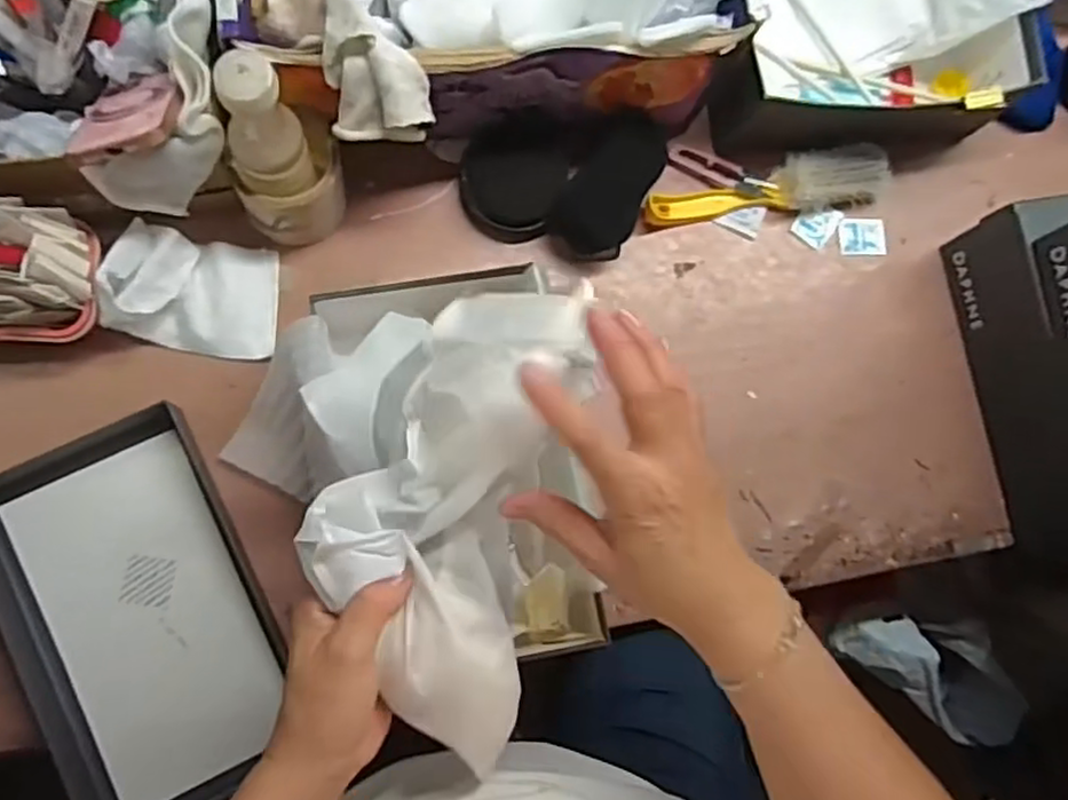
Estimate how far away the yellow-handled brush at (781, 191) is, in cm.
70.2
